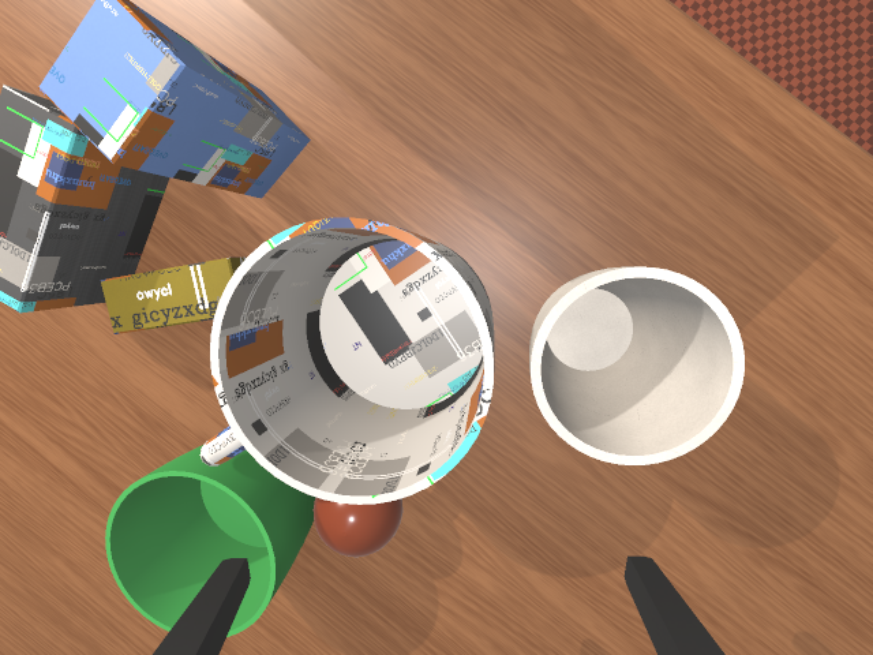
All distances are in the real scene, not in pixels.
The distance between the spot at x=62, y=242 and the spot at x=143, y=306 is 4 centimeters.
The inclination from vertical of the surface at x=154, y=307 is 90 degrees.
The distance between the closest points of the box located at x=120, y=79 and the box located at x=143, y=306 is 3 centimeters.
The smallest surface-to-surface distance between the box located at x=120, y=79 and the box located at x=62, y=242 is 2 centimeters.
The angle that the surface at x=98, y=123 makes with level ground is 0 degrees.
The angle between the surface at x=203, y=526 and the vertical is 8 degrees.
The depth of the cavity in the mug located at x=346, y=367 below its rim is 8 centimeters.
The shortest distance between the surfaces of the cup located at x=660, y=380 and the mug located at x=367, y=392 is 1 centimeter.
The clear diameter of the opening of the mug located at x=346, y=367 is 8 centimeters.
